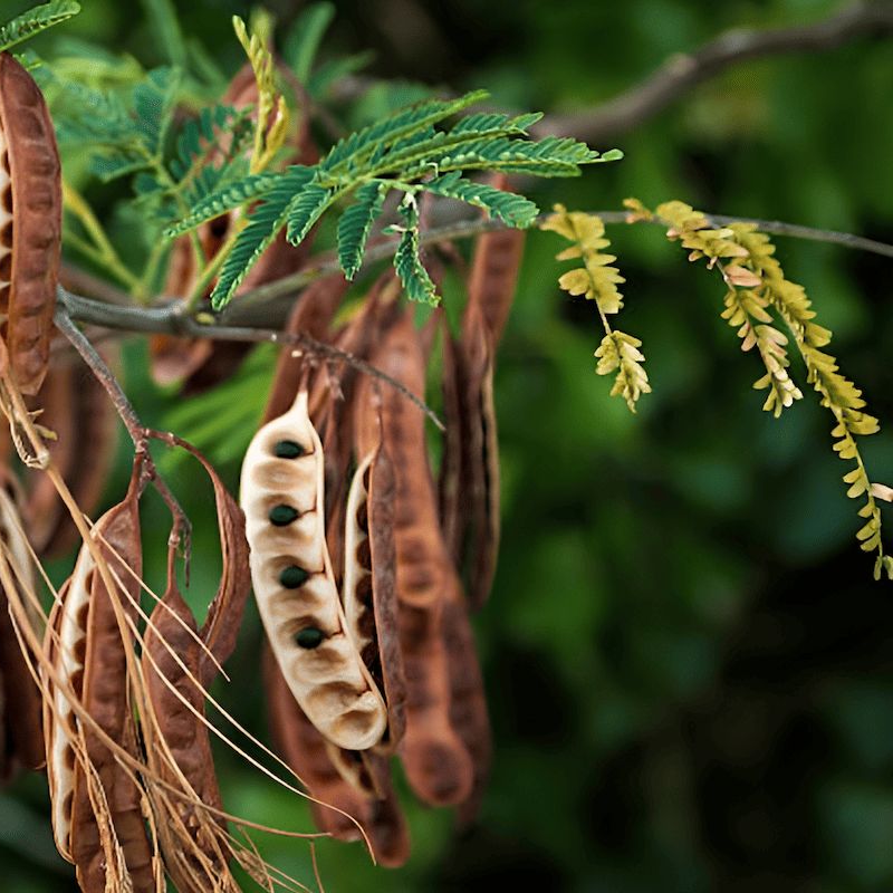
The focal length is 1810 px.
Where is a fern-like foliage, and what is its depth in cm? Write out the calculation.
Location: (604, 299)
Endpoints: (560, 205), (636, 409)
Span in the image = sqrt((636 - 560)^2 + (409 - 205)^2) = 218 px
Real span: about 5.9 cm
Depth = focal length * real span / span in the image = 1810 * 5.9 / 218 = 49.0 cm
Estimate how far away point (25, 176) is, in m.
0.467
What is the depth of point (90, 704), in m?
0.477
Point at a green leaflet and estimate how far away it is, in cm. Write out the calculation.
Location: (258, 232)
Endpoints: (214, 308), (301, 166)
Span in the image = sqrt((301 - 214)^2 + (308 - 166)^2) = 167 px
Real span: about 4.8 cm
Depth = focal length * real span / span in the image = 1810 * 4.8 / 167 = 52.0 cm
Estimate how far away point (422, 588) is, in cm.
57.7
